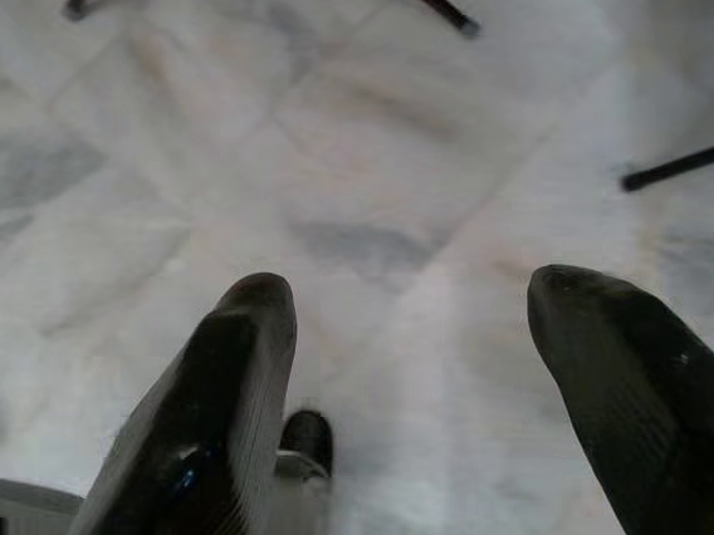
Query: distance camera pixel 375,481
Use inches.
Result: 23.2 inches
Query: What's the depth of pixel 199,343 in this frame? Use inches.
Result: 2.7 inches
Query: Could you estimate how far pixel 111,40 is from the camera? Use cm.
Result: 79.0 centimeters
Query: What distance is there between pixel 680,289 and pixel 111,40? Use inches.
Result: 35.3 inches
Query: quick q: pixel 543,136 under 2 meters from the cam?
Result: Yes
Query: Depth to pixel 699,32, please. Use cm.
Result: 80.6 centimeters
